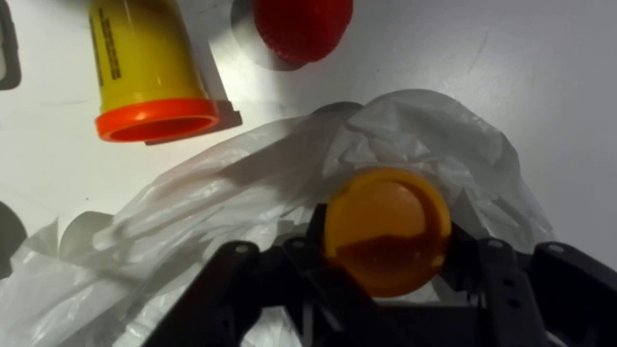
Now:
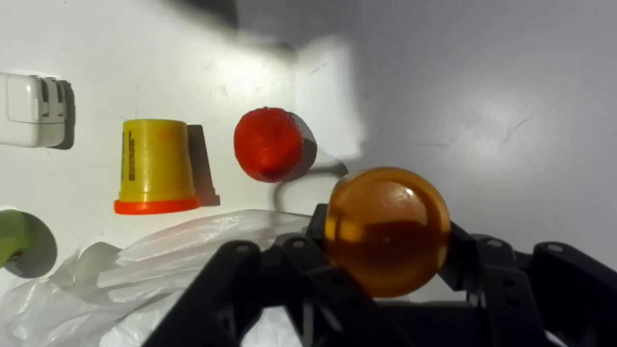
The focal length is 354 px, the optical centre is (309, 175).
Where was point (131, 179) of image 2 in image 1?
[115, 77]
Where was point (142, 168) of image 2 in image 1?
[129, 54]
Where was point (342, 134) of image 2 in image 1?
out of view
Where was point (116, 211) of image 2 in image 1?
[100, 132]
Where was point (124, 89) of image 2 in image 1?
out of view
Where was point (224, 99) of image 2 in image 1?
out of view
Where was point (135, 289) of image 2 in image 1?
[152, 239]
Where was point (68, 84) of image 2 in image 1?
out of view
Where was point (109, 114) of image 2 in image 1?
[64, 25]
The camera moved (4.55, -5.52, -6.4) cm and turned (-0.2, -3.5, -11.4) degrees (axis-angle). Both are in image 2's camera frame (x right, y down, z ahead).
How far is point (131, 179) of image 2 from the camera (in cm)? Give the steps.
Same point in image 1: (115, 77)
Lens distortion: small
Without the rotation = (115, 77) rotated by (0.2, 3.5, 11.4) degrees = (164, 45)
Shift in y = 45 - 179 = -134 px
Pixels from centre = 45 - 175 = -130 px
Depth = (focal length * move down - pixels from centre * move ahead) / shift = (354 * (-5.52) - (-130) * (-6.4)) / (-134) = (-1954.08 - 832) / (-134) = -2786.08 / (-134) = 20.8 cm
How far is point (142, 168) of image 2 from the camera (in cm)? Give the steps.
Same point in image 1: (129, 54)
Lens distortion: small
Without the rotation = (129, 54) rotated by (0.2, 3.5, 11.4) degrees = (182, 26)
Shift in y = 26 - 168 = -142 px
Pixels from centre = 26 - 175 = -149 px
Depth = (focal length * move down - pixels from centre * move ahead) / shift = (354 * (-5.52) - (-149) * (-6.4)) / (-142) = (-1954.08 - 953.6) / (-142) = -2907.68 / (-142) = 20.5 cm
